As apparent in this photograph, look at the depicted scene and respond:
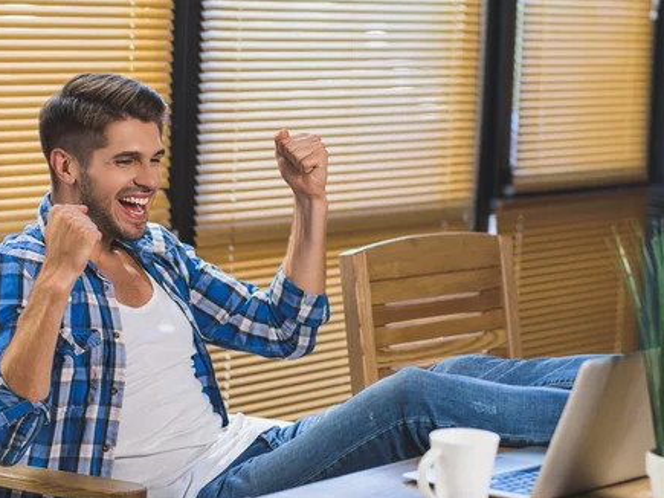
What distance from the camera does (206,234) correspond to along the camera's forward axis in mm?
5549

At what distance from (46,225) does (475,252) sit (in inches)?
46.7

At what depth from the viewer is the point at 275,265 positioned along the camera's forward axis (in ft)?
19.2

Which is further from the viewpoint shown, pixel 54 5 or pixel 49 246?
pixel 54 5

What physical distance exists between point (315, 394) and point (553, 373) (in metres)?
2.45

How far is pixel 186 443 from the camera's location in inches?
159

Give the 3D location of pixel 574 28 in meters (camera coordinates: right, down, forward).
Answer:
(0.78, -0.71, 7.19)

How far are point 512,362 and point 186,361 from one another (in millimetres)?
635

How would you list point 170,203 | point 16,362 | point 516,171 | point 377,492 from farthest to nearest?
point 516,171
point 170,203
point 16,362
point 377,492

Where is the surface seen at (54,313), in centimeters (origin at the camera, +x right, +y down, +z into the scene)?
(-43, 10, 349)

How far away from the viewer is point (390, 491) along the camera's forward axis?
2818 millimetres

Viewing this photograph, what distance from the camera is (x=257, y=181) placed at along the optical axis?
569cm

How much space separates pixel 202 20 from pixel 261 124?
0.40 meters

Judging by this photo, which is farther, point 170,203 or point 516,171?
point 516,171

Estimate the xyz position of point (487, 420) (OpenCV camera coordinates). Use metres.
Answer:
(0.23, 0.25, 3.27)

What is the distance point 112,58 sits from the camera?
5051 millimetres

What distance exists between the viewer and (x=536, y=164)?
23.5 feet

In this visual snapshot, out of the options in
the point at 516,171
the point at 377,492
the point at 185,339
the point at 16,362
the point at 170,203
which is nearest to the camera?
the point at 377,492

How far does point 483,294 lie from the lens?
4722 millimetres

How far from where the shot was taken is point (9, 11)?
15.3ft

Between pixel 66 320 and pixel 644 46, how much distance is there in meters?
4.24

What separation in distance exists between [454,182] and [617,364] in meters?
4.06

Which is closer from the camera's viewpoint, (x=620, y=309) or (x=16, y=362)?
(x=16, y=362)
